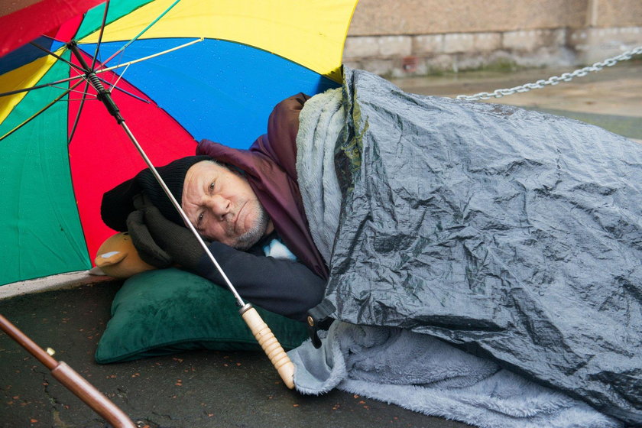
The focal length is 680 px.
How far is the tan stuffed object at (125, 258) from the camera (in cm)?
264.8
